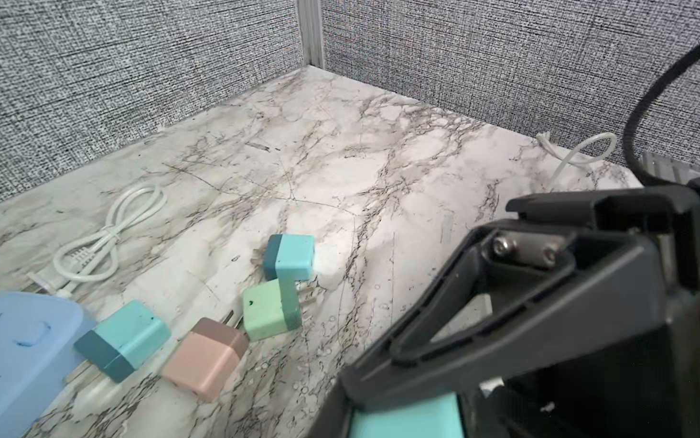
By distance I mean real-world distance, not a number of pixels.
A straight line from point <28, 122> to point <350, 31> would be 541 millimetres long.
Between point <302, 301> and point <28, 122>, the one that lies farther from the camera is point <28, 122>.
Given point <281, 268> and point <343, 401>, the farther one from the lens is point <281, 268>.
The 3D distance between point <281, 268> and point <99, 131> comes to 390 millimetres.
In this photo, of point <350, 31> and point <99, 131>, the one closer to the camera is point <99, 131>.
Along the camera's viewing axis, point <242, 210> is 421 millimetres out.
